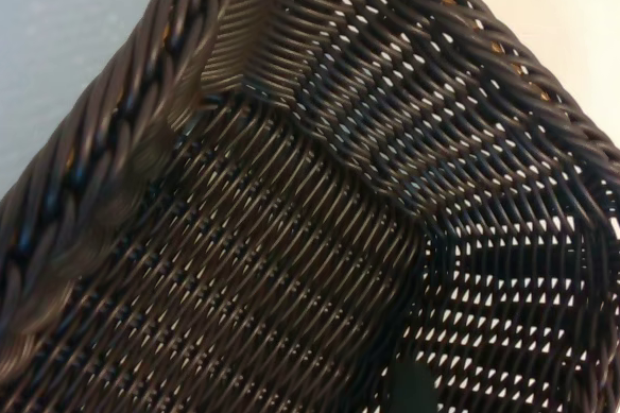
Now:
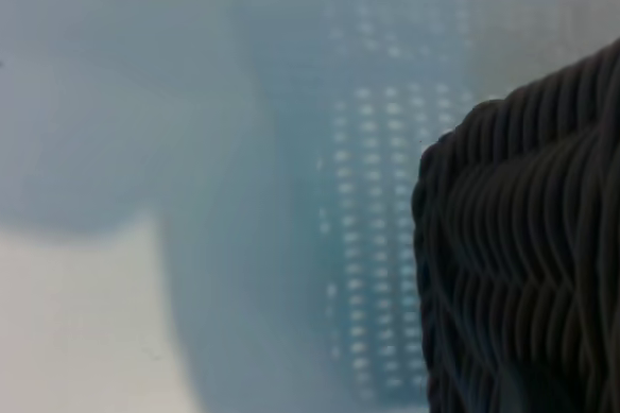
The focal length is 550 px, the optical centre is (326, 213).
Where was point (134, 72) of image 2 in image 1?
out of view
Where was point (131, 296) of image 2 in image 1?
out of view
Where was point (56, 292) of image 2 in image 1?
out of view
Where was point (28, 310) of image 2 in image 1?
out of view
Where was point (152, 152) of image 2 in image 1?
out of view
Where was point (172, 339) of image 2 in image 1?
out of view
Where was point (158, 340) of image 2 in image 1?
out of view
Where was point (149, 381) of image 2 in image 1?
out of view
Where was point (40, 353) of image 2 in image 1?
out of view
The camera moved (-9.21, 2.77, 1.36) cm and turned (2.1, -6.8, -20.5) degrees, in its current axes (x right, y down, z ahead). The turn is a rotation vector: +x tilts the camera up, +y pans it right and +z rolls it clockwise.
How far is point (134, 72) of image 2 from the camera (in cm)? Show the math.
Match in image 1: out of view, so can't triangulate
Estimated depth ≈ 20.1 cm
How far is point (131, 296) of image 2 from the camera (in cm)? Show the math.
Match in image 1: out of view, so can't triangulate
Estimated depth ≈ 19.9 cm
